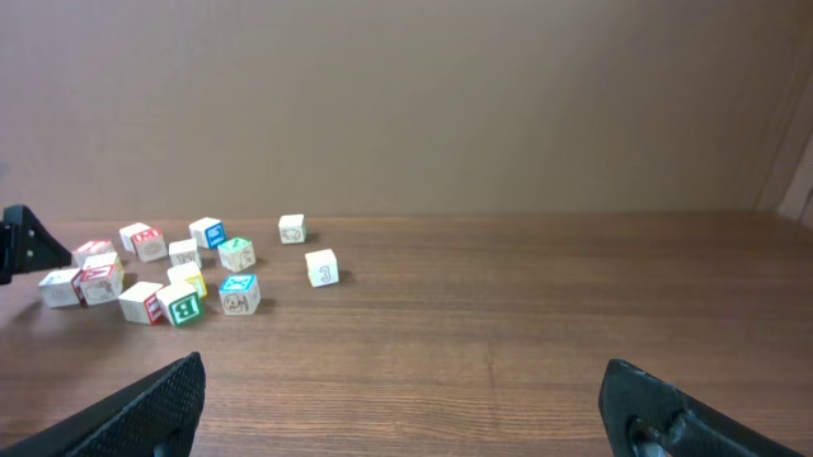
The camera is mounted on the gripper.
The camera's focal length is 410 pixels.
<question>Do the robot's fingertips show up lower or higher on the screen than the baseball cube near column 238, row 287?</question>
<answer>lower</answer>
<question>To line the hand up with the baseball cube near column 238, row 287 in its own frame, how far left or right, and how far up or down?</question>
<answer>166 mm to the left / 154 mm down</answer>
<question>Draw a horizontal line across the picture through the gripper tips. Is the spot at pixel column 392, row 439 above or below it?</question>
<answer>below</answer>
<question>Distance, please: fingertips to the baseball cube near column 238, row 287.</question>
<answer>~358 mm</answer>
